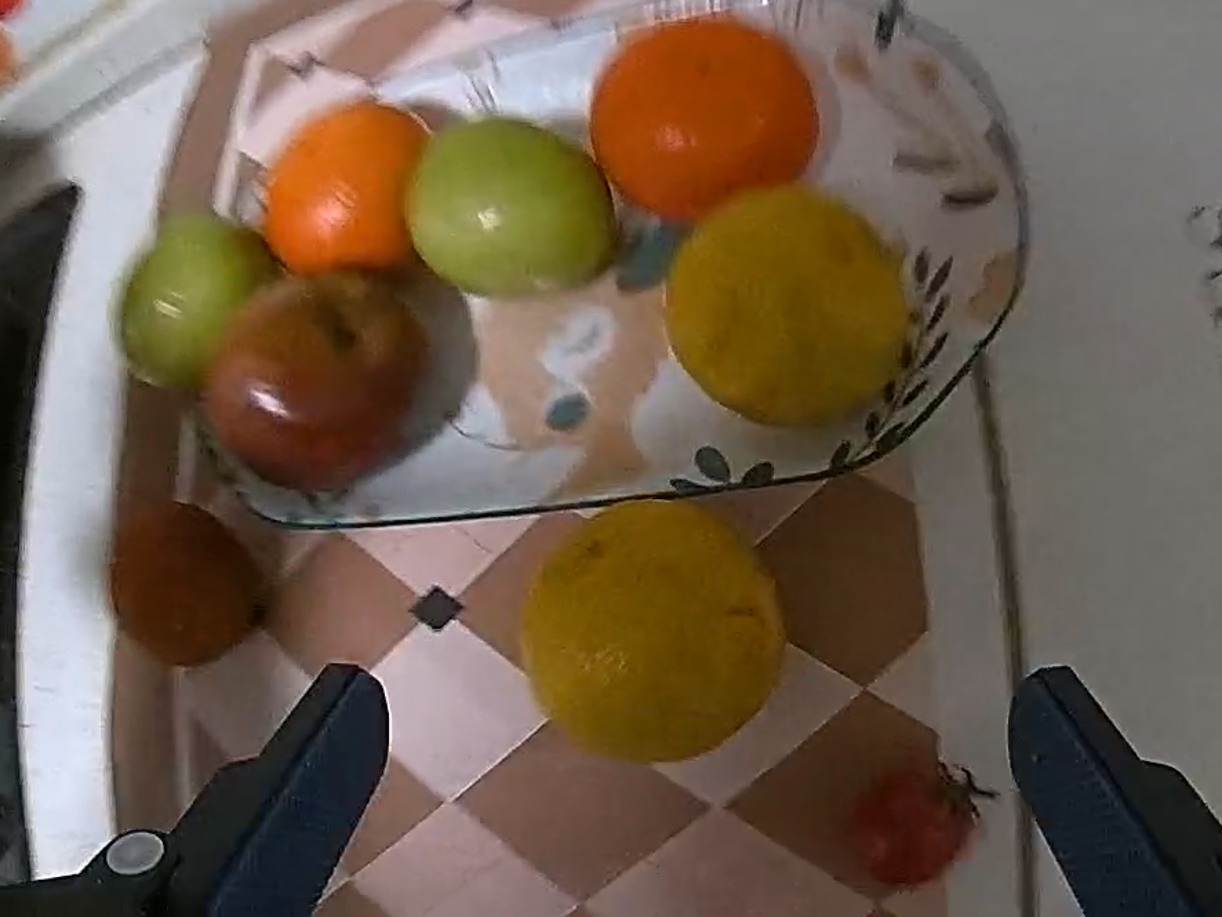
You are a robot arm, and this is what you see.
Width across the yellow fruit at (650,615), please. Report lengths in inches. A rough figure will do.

2 inches

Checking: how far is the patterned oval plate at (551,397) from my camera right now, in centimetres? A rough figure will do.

25 centimetres

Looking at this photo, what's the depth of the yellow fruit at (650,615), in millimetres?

174 millimetres

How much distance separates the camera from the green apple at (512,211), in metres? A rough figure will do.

0.21 metres

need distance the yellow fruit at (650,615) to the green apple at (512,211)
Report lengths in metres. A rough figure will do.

0.11 metres

